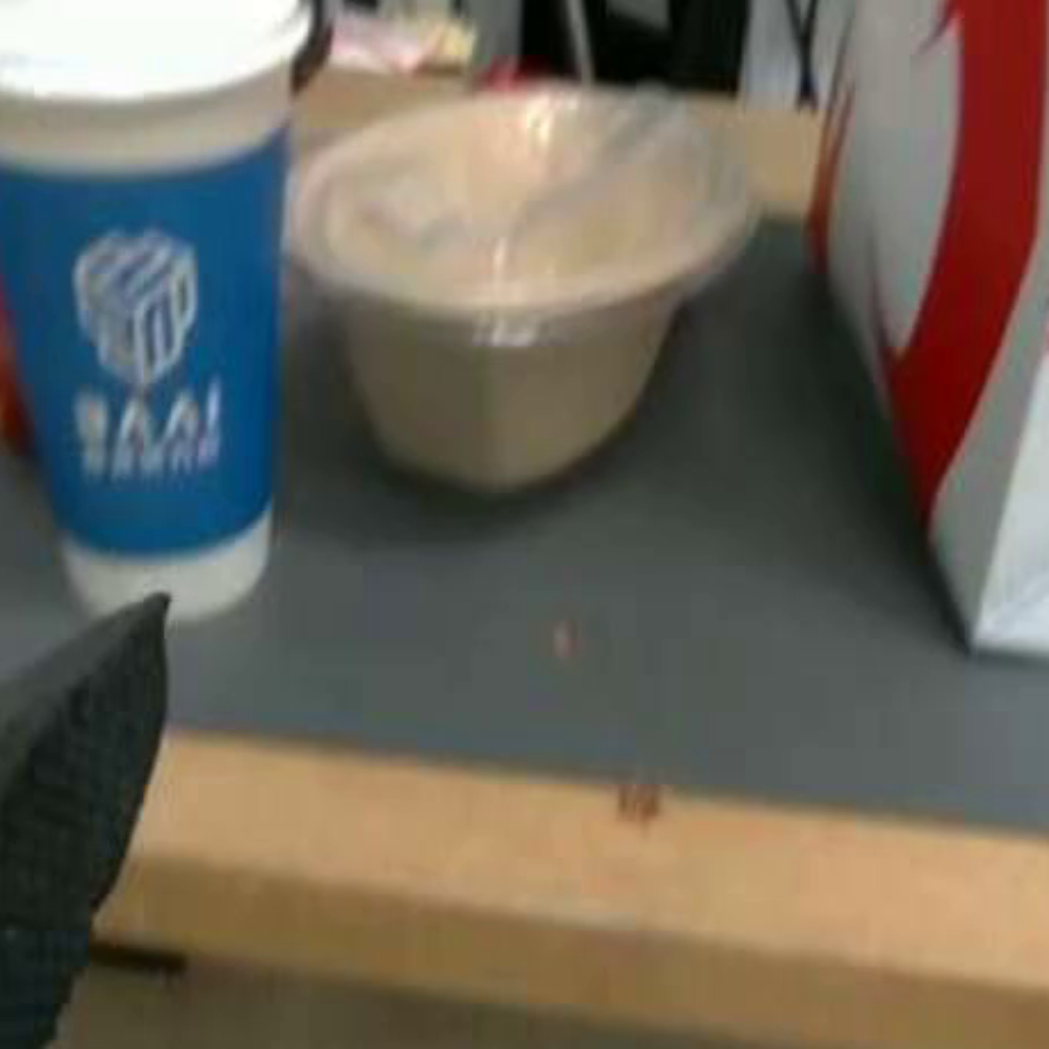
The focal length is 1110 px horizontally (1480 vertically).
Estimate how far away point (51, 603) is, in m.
0.302
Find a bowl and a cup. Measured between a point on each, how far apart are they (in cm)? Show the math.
Bowl: pixel (507, 363), depth ~ 31.9 cm
Cup: pixel (112, 33), depth ~ 23.6 cm
Difference in the image plane ~ 9.3 cm
Depth difference = 31.9 - 23.6 = 8.3 cm
Distance = sqrt(difference in the image plane**2 + depth difference**2) = sqrt(9.3**2 + 8.3**2) = 12.5 cm
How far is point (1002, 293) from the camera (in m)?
0.289
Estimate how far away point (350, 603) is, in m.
0.309
